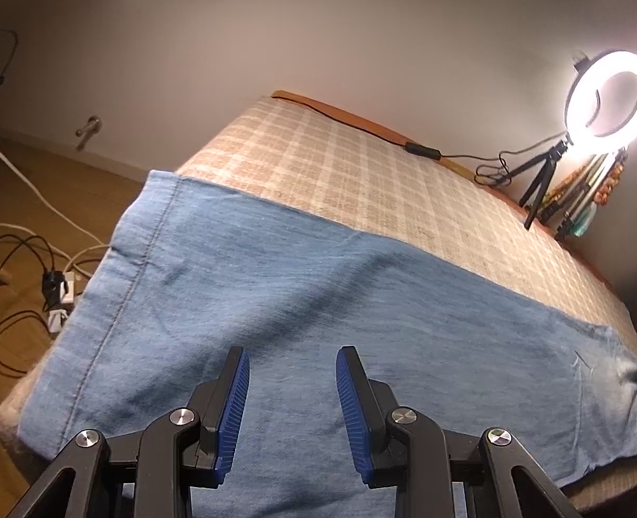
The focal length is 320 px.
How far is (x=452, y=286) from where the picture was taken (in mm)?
279

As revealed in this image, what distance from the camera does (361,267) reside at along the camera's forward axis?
0.784 feet

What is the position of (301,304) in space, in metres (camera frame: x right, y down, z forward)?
(-0.010, 0.028, 0.199)

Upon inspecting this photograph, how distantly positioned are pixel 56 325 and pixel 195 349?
0.387 meters

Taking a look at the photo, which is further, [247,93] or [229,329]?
[247,93]

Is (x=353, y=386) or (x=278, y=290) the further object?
(x=278, y=290)

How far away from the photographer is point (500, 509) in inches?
1.70

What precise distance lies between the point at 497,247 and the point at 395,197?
6.53 inches

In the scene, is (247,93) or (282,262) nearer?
(282,262)

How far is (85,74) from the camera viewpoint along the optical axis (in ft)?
1.568

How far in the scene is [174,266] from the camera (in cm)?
18.5

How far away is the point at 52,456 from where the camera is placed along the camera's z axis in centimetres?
8.6

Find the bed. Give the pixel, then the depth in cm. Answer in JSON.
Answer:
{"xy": [404, 175], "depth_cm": 41.7}

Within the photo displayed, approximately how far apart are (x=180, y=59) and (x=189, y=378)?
573 mm

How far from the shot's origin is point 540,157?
48.7 centimetres

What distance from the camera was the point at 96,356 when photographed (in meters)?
0.130

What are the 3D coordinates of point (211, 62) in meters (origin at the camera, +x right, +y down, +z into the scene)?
(-0.184, -0.356, 0.480)

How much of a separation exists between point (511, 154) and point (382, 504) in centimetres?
61.7
